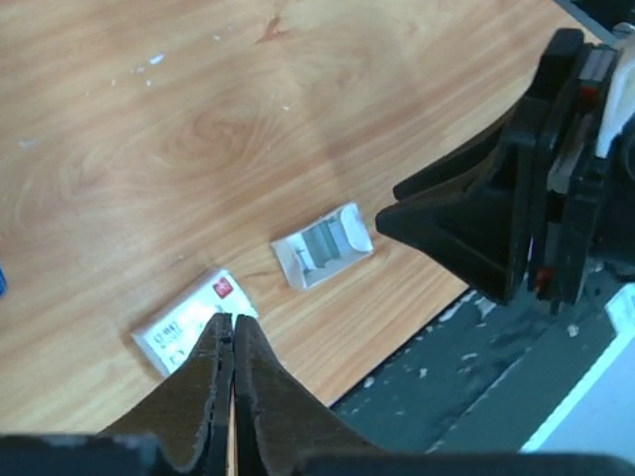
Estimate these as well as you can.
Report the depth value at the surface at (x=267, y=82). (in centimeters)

32.9 centimeters or so.

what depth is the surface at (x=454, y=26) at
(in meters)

The camera is 0.424 meters from the surface at (x=454, y=26).

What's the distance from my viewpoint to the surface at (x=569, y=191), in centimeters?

20.8 centimeters or so.

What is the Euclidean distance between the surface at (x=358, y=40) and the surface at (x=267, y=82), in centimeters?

Somewhere around 7.6 centimeters.

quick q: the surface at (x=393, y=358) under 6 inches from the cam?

No

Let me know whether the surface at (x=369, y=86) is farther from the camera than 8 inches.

Yes

